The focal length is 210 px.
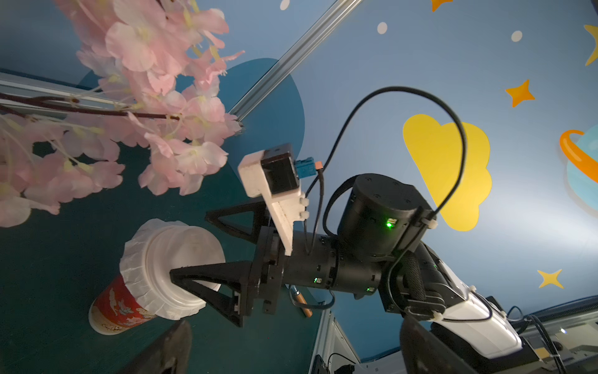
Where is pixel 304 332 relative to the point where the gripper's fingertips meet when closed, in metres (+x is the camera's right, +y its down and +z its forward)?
(0.025, 0.325, 0.522)

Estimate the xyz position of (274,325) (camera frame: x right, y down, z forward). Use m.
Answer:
(-0.055, 0.308, 0.533)

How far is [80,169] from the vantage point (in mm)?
157

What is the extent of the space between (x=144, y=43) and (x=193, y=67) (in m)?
0.041

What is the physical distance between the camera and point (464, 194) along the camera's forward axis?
1.864 feet

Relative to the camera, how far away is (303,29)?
54.4cm

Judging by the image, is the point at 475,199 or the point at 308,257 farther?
the point at 475,199

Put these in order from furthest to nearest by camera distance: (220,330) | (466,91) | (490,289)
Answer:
(490,289) → (466,91) → (220,330)

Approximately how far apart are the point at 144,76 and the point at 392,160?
58.7cm

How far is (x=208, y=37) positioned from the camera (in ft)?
0.470

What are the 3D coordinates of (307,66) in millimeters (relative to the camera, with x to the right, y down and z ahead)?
(31, -341, 588)

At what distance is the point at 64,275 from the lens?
271 mm

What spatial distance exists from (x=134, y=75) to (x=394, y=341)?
949 millimetres

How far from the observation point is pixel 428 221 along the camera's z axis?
19.0 cm

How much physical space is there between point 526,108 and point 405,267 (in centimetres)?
57.8

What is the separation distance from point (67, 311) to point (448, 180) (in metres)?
0.786

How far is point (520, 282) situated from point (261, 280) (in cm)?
79.4

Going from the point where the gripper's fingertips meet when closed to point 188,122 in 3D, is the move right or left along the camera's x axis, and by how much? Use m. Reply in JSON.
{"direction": "left", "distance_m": 0.092}

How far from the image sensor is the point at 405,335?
87mm

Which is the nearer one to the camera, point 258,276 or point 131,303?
point 258,276

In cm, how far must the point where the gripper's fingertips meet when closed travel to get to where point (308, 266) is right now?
11.1

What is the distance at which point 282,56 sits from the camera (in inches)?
22.92

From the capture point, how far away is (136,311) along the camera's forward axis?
0.231 metres

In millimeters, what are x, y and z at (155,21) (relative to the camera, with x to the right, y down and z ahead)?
(-81, -95, 120)

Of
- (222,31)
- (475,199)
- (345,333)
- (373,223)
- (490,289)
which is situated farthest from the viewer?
(345,333)

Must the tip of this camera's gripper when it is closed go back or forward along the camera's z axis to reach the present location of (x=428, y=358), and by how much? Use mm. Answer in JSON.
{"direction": "back", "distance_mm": 24}

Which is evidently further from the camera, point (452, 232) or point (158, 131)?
point (452, 232)
